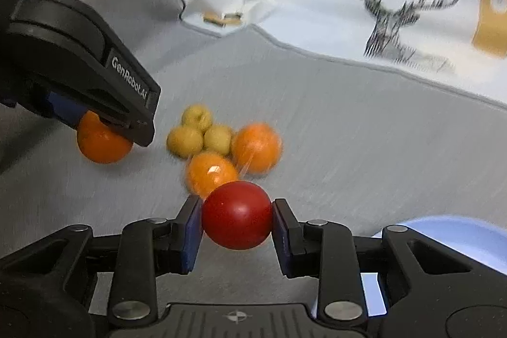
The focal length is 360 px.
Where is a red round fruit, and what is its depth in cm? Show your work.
Pixel: (237, 216)
Endpoints: (237, 181), (237, 250)
Size in the image = 250 − 181 = 69 px
Real size ≈ 2.7 cm
Distance = focal length × real size ÷ size in the image = 360 × 2.7 ÷ 69 = 14.1 cm
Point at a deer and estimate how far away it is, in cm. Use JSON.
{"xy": [384, 42], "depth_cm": 45.1}
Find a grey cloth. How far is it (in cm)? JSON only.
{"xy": [379, 147], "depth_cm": 30.4}
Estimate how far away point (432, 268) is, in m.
0.075
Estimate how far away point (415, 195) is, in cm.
26.1
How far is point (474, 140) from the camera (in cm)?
30.4
